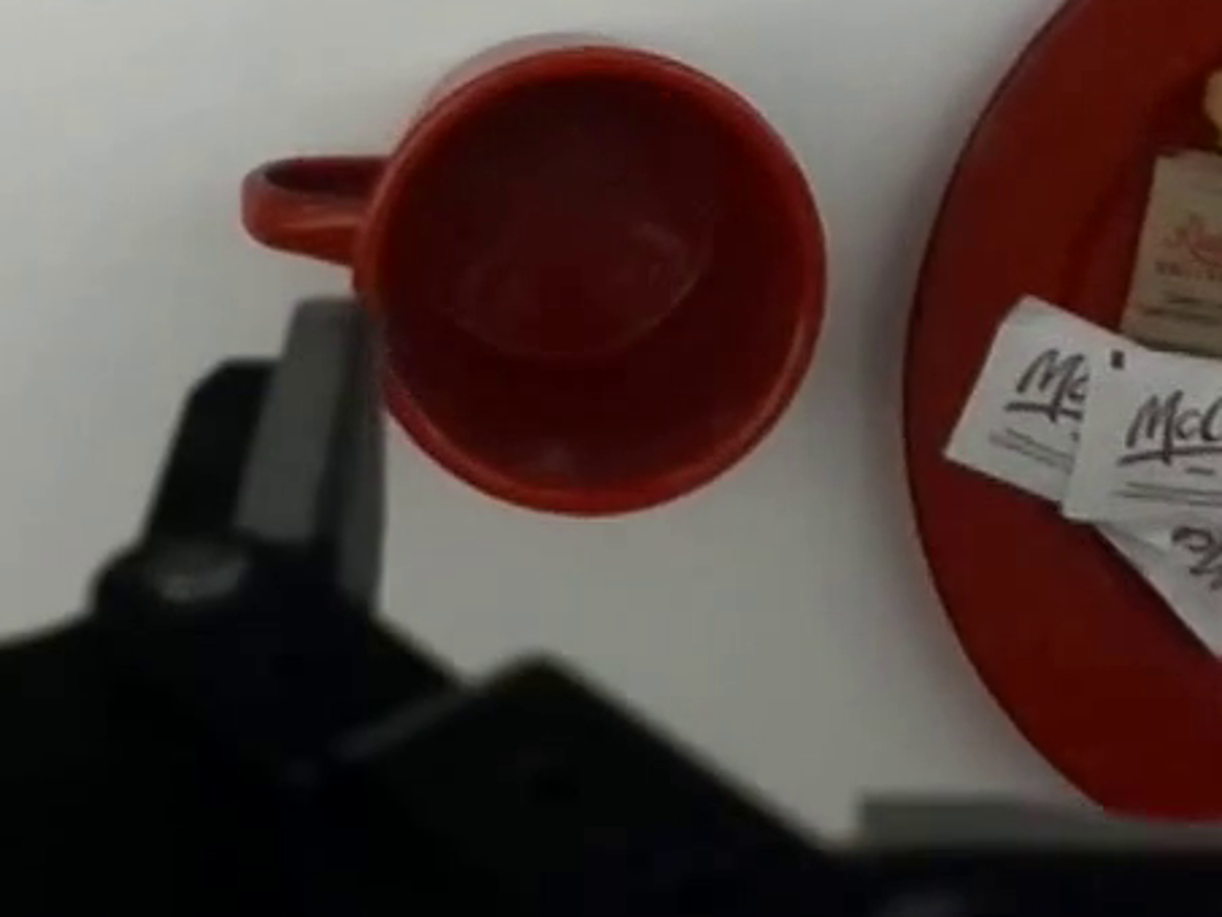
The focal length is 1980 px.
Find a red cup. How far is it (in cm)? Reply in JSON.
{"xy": [582, 247], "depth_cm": 45.6}
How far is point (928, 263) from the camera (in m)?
0.450
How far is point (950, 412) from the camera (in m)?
0.457
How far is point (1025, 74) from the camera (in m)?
0.441
